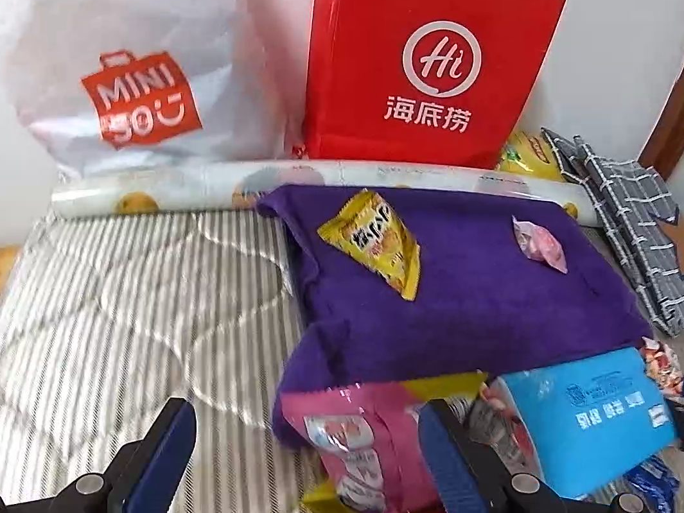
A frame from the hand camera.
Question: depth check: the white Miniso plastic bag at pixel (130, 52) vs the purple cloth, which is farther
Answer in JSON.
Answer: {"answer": "purple cloth"}

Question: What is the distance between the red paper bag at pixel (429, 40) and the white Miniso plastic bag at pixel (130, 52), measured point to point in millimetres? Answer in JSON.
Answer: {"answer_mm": 268}

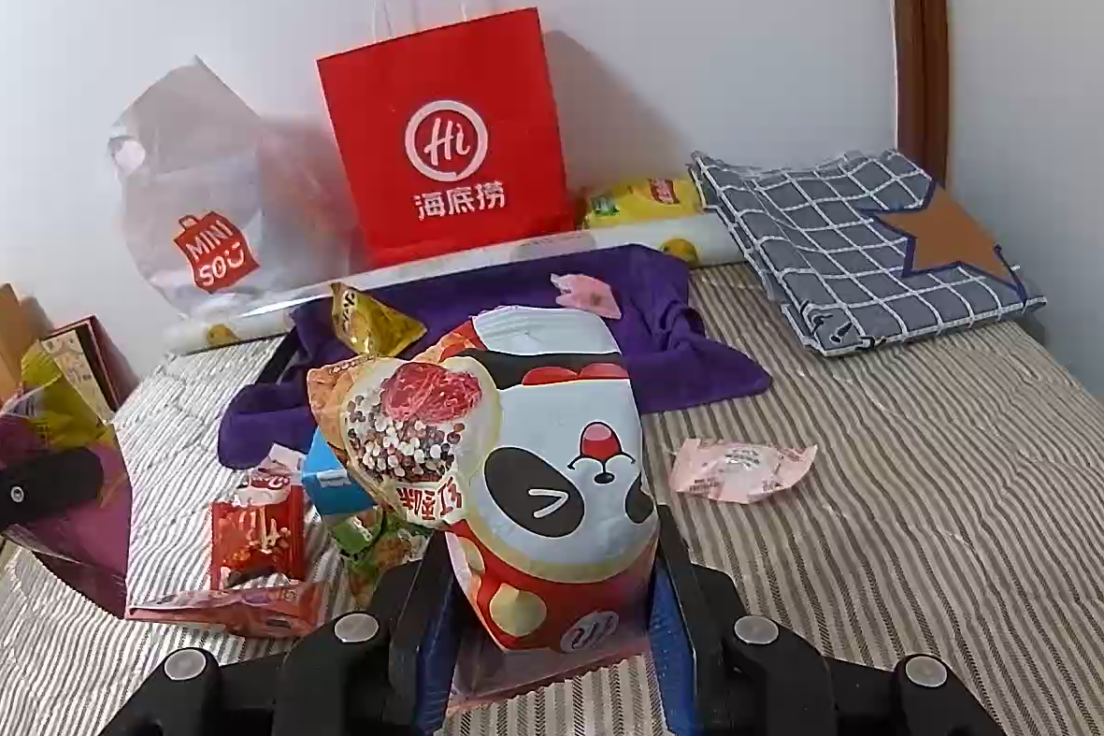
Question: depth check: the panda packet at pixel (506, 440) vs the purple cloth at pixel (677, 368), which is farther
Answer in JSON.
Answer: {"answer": "purple cloth"}

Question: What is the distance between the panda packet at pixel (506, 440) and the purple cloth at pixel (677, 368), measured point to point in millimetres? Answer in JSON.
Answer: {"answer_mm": 286}

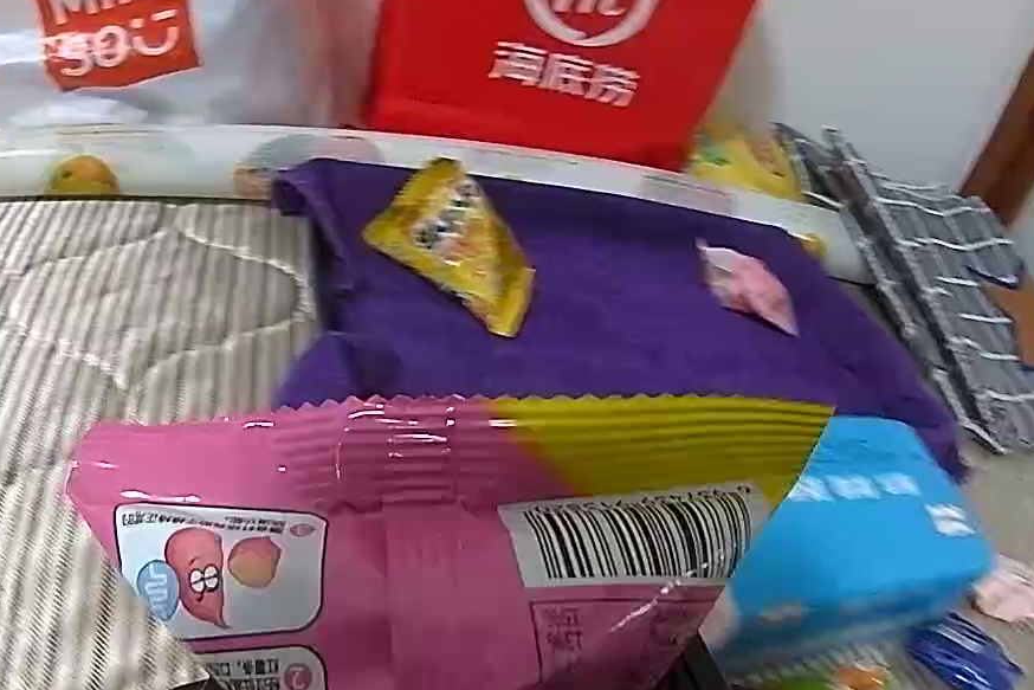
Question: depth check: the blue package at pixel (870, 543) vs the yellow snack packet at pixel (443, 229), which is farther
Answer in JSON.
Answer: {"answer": "yellow snack packet"}

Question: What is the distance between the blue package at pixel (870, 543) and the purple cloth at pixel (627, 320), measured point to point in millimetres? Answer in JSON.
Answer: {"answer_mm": 199}

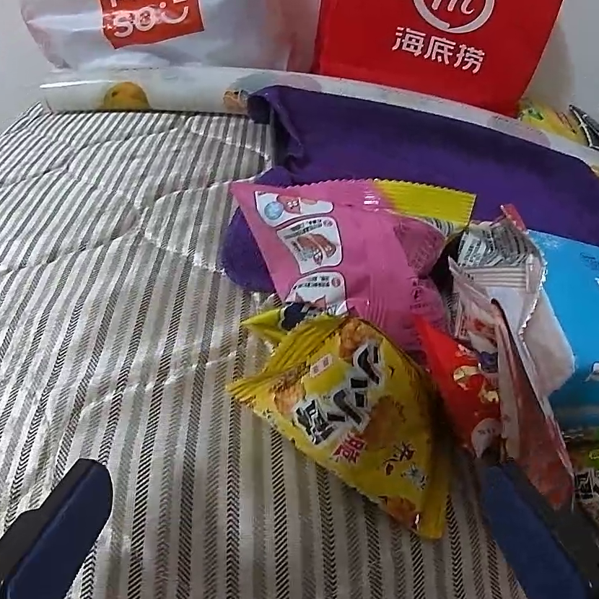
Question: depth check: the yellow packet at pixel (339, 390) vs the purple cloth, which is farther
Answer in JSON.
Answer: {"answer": "purple cloth"}

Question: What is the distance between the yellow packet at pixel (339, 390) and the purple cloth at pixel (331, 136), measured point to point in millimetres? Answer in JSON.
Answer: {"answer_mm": 271}

